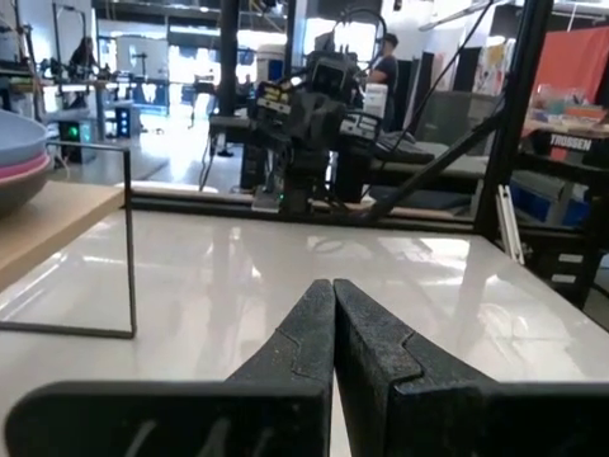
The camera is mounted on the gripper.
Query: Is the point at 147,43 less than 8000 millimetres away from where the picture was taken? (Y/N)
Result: Y
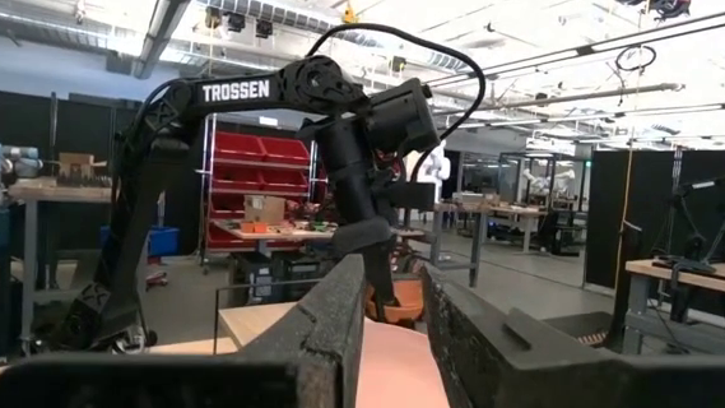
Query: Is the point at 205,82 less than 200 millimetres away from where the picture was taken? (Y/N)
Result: N
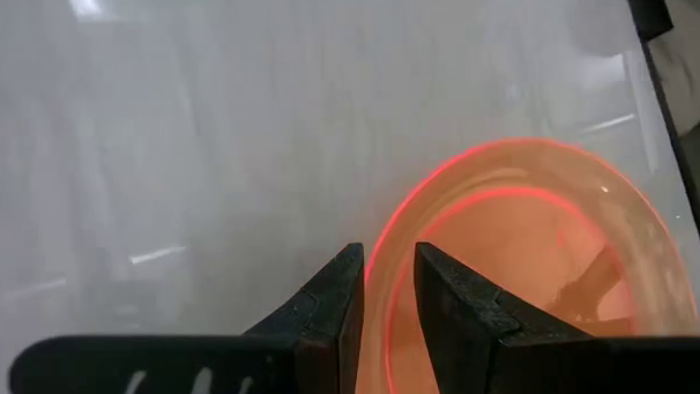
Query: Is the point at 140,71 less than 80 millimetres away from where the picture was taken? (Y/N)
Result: N
